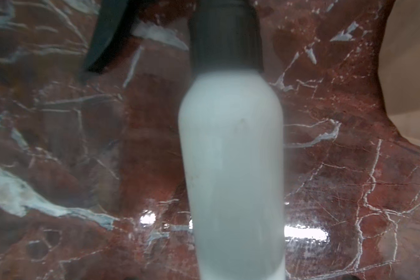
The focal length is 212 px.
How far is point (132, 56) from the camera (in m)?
0.109
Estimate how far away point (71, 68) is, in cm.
10.7
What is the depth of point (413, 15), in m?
0.094
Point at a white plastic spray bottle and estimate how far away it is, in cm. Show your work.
Location: (232, 190)
Edge pixels: (182, 158), (283, 156)
Apparent size = sqrt((283 - 182)^2 + (158 - 156)^2) = 101 px
Actual size ≈ 4.5 cm
Distance from the camera = focal length * actual size / apparent size = 212 * 4.5 / 101 = 9.4 cm
